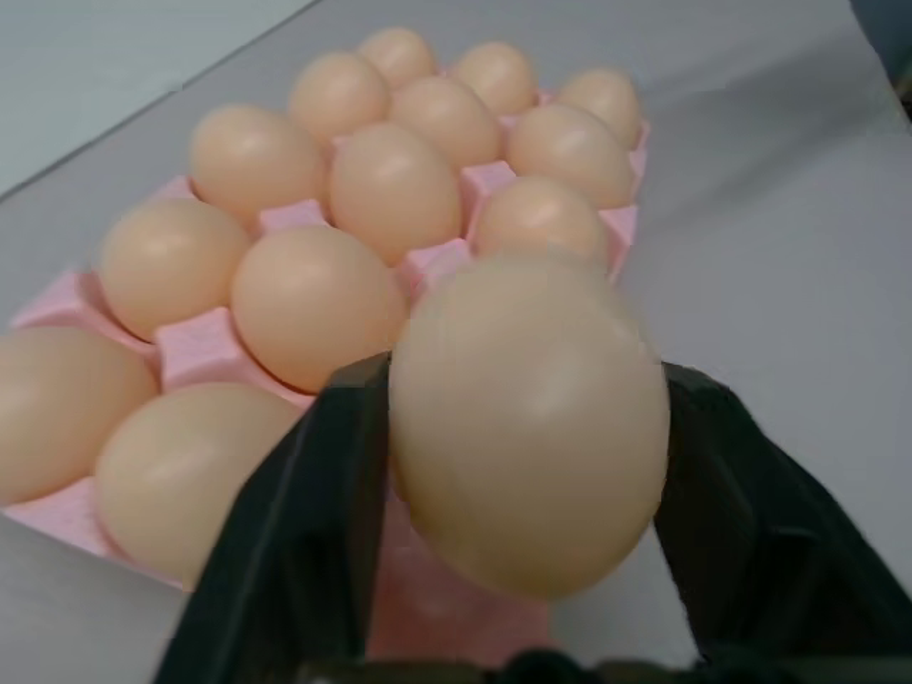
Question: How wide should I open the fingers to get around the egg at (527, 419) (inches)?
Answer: Maybe 1.5 in.

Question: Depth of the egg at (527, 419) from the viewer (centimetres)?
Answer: It's roughly 7.1 cm from the lens.

